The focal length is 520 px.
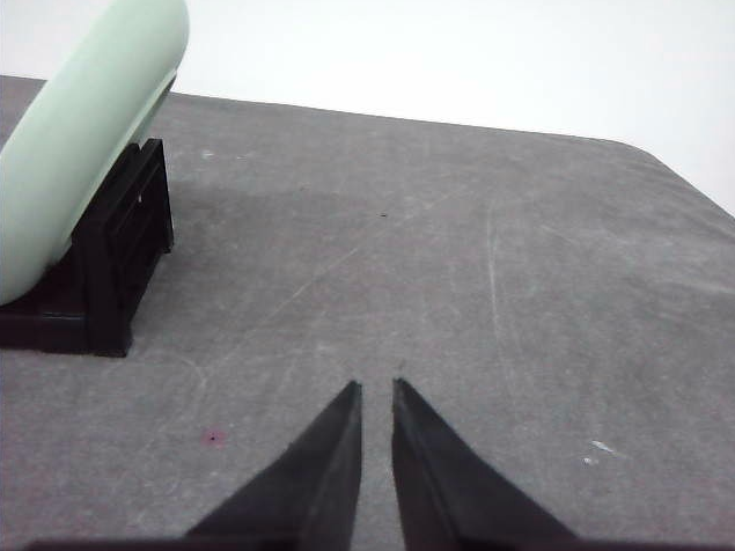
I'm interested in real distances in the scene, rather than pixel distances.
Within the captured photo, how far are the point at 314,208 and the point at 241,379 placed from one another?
0.685 ft

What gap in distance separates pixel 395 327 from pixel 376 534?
137 millimetres

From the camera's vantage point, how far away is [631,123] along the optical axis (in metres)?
0.702

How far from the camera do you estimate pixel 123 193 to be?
0.266 metres

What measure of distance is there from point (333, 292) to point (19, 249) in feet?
0.608

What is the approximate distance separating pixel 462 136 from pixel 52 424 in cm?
57.2

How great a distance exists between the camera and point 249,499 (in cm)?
7.5

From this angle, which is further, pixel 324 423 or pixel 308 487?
pixel 324 423

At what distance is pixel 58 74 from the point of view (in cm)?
19.1

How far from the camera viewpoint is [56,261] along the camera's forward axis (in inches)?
9.62

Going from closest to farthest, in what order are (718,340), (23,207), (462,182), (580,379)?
(23,207) < (580,379) < (718,340) < (462,182)

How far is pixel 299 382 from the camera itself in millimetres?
284

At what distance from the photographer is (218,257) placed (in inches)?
14.77

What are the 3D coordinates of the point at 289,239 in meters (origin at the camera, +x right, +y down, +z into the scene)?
(-0.060, -0.028, 0.409)

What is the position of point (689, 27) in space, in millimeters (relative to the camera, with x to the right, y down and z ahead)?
(395, -305, 635)

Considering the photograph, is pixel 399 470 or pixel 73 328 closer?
pixel 399 470

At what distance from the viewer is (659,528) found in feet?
0.771

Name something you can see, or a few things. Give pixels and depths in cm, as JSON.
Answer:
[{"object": "bench", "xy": [483, 286], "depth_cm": 38.3}]
